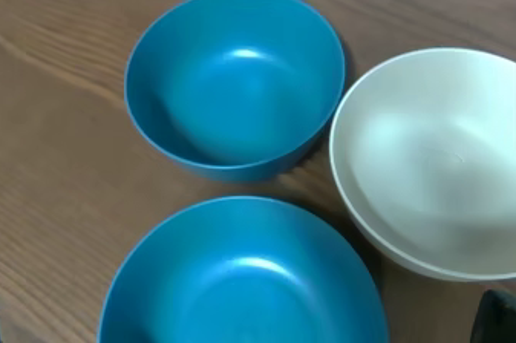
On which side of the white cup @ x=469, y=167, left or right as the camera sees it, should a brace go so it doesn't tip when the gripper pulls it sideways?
left
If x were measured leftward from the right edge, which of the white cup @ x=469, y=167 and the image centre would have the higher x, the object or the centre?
the centre
